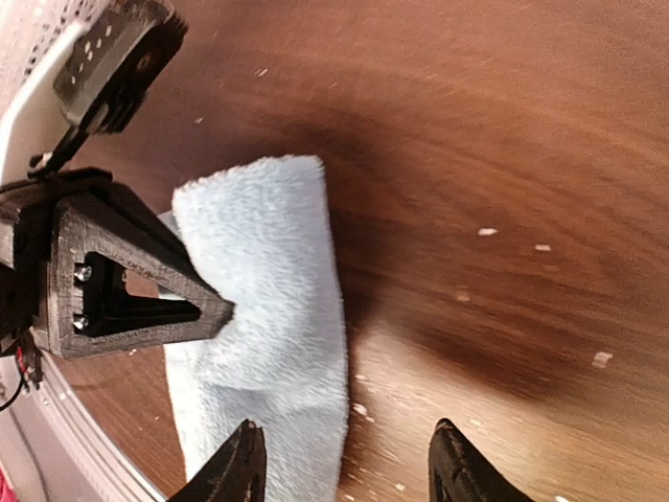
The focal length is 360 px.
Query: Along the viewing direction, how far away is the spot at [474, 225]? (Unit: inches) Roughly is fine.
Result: 5 in
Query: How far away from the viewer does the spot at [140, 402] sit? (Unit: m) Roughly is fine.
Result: 0.22 m
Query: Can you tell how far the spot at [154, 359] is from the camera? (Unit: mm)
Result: 205 mm
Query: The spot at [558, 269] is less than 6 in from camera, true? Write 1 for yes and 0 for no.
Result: 1
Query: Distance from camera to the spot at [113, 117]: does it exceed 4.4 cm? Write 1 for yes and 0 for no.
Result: 1
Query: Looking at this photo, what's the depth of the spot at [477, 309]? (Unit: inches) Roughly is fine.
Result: 5 in
